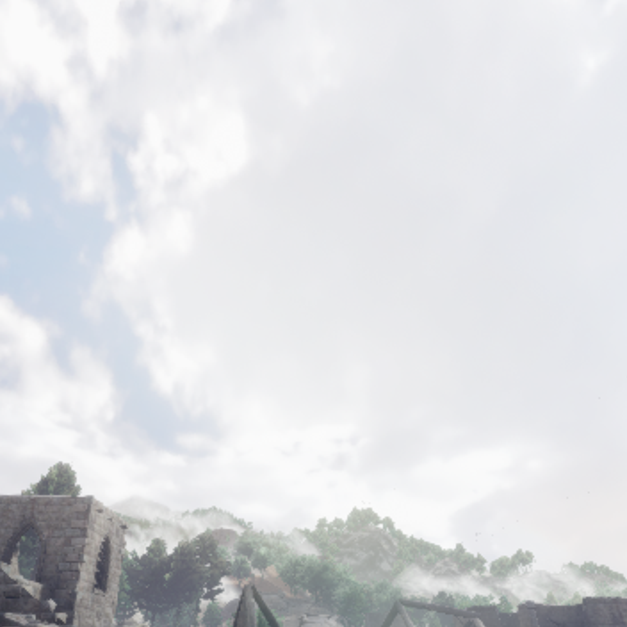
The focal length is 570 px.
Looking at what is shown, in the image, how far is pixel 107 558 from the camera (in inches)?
1154

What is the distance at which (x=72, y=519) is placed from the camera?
1060 inches

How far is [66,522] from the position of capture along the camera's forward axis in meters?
26.8

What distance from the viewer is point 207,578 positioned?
68648 mm

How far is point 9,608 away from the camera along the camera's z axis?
19.4 m

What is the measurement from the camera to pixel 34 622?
1544cm

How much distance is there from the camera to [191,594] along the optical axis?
64.2m

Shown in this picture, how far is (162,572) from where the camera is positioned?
64.9m
